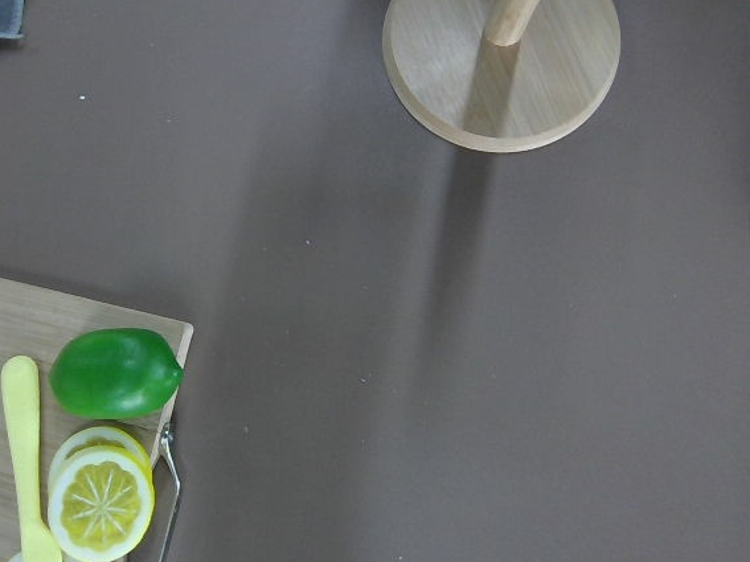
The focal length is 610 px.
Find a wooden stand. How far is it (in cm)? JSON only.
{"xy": [501, 32], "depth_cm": 37.2}
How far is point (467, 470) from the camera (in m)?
0.355
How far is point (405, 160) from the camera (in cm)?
38.9
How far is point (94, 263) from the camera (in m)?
0.388
